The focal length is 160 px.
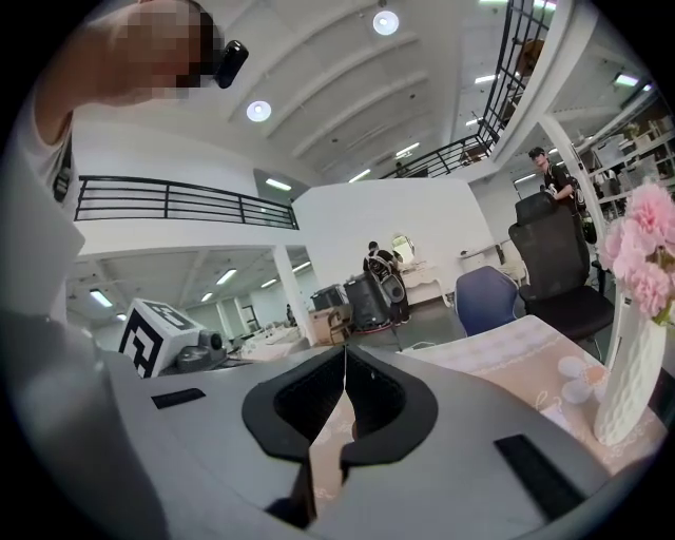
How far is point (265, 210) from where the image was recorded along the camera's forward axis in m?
3.652

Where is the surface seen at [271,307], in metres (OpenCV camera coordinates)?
(-3.321, 1.847, 6.946)

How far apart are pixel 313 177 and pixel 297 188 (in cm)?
80.5

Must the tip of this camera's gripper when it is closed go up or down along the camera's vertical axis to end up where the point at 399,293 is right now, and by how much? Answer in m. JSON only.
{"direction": "down", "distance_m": 0.337}

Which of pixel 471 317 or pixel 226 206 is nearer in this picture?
pixel 471 317

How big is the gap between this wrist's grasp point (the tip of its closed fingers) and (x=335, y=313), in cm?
270.3

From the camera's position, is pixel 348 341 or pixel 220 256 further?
pixel 220 256

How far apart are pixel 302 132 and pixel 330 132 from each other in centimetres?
91.6

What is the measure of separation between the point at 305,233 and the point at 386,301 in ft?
8.194

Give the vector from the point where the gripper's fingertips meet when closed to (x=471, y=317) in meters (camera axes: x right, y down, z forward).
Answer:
(0.797, 0.254, 0.688)

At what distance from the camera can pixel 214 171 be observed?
2.515 m

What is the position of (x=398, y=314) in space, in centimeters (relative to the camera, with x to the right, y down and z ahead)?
(88.5, 75.2, 241.8)

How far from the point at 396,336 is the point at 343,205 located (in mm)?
2728

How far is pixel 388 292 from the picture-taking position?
2384 mm

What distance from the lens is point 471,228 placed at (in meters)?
2.280

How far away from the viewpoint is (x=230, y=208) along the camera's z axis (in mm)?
2579

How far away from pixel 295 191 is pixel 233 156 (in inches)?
102.38

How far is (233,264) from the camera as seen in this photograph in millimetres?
3496

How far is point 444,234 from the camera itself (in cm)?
251.0

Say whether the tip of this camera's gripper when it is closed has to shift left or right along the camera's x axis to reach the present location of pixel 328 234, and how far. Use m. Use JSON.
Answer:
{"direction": "left", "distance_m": 0.315}

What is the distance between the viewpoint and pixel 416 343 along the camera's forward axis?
1.736m

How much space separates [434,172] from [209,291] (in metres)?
8.106

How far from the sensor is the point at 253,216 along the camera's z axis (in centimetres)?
312.0

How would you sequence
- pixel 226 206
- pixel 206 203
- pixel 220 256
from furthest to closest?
pixel 220 256 → pixel 226 206 → pixel 206 203

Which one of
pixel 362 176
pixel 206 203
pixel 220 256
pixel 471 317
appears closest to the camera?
pixel 471 317

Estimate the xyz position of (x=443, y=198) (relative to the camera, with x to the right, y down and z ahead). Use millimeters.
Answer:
(1805, -1241, 2450)

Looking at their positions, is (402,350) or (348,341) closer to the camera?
(402,350)
